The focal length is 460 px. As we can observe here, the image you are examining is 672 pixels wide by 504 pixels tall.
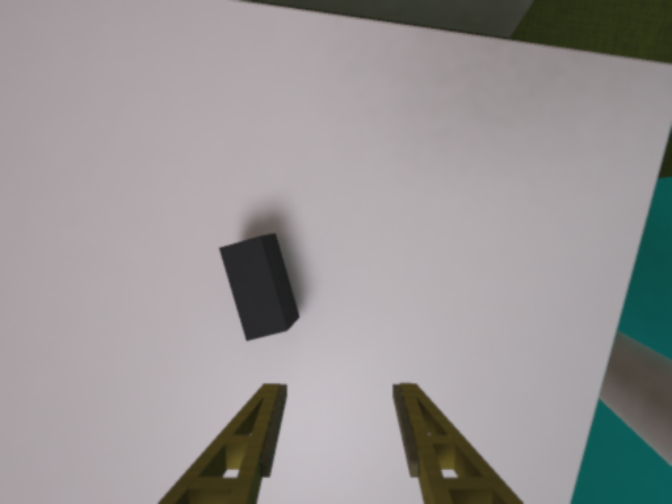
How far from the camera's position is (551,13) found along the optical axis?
106.5cm

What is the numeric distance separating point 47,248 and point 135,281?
0.078m

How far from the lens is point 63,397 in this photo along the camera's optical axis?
381 mm

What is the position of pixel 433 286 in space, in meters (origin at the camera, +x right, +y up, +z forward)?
(0.070, -0.025, 0.333)

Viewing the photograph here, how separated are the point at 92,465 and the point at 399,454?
25.3 cm

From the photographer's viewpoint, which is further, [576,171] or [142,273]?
[142,273]

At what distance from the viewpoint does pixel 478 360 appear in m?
0.334

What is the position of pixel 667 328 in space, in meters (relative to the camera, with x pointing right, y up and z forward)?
(0.494, -0.114, 0.690)

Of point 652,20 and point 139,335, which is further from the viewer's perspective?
point 652,20

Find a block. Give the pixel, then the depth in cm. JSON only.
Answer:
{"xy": [260, 286], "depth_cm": 30.8}

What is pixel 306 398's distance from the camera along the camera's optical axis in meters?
0.353

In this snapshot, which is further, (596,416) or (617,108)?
(596,416)

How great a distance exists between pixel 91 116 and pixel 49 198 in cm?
7.4

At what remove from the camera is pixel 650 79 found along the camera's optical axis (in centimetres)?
30.2

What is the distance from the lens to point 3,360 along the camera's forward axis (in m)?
0.385

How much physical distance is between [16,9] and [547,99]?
39.9 cm

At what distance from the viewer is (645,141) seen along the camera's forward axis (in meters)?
0.306

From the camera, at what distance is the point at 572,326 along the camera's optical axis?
1.059ft
